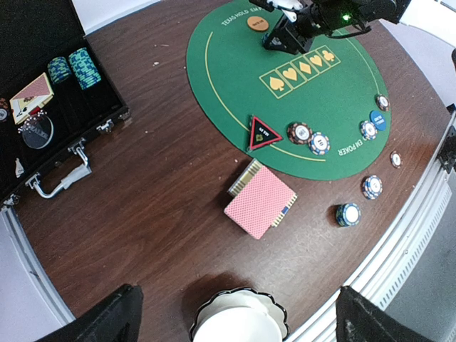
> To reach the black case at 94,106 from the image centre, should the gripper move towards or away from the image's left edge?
towards
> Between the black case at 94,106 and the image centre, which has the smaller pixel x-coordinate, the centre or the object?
the object
